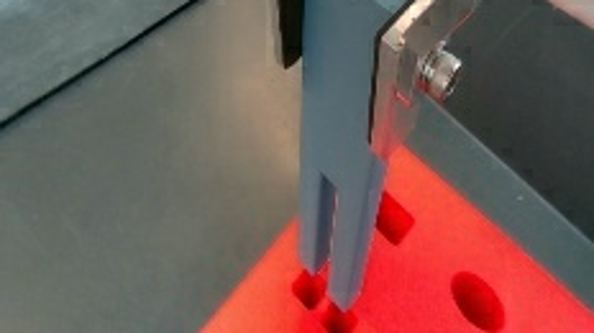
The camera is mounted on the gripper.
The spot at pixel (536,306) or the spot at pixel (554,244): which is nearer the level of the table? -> spot at pixel (554,244)
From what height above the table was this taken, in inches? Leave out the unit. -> 11.6
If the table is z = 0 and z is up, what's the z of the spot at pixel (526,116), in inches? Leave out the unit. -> 1.6
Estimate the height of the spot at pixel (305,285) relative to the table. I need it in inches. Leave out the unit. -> 1.5
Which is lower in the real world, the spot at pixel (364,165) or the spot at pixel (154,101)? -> spot at pixel (154,101)
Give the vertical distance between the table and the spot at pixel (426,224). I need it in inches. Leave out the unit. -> 1.9
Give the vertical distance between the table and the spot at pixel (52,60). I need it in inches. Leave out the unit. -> 0.6
